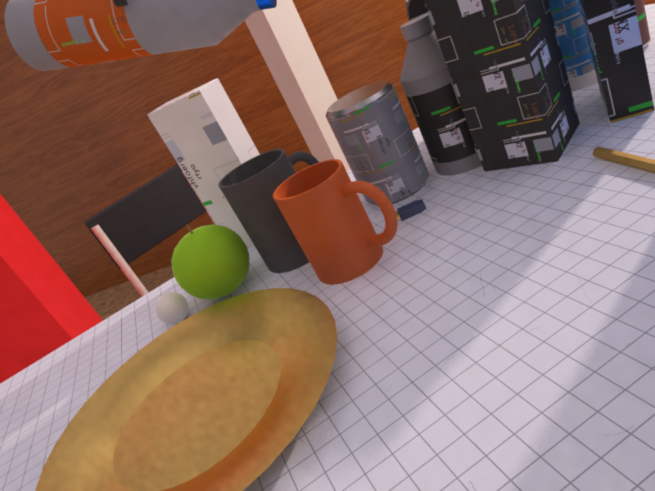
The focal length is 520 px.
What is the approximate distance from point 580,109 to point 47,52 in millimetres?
599

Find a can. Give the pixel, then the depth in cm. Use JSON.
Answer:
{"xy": [378, 141], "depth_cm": 50.5}

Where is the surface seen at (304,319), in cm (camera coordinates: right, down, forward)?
(-1.7, 5.7, 40.0)

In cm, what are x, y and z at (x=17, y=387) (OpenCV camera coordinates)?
(-34.4, 15.7, 57.7)

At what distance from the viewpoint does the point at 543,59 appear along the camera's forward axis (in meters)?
0.44

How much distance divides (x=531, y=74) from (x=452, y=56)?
0.07 m

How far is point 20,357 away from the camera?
59.14 inches

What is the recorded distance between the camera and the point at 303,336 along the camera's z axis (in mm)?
385

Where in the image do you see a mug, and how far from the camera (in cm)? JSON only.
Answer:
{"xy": [335, 220], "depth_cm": 42.3}

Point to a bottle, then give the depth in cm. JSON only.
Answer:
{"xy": [435, 101], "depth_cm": 49.5}

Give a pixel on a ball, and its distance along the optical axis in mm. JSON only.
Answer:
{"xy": [172, 308], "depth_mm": 511}

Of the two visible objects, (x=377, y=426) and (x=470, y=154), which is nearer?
(x=377, y=426)

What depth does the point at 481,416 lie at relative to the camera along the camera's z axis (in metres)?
0.27

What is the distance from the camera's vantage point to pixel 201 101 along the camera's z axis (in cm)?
52.3

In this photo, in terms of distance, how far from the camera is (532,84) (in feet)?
1.41

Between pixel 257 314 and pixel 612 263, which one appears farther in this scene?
pixel 257 314

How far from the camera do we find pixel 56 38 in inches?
23.49

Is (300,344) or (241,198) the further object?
(241,198)

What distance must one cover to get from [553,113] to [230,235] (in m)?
0.32

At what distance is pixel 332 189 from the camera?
16.38 inches

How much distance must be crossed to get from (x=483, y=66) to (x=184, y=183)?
65.64 inches
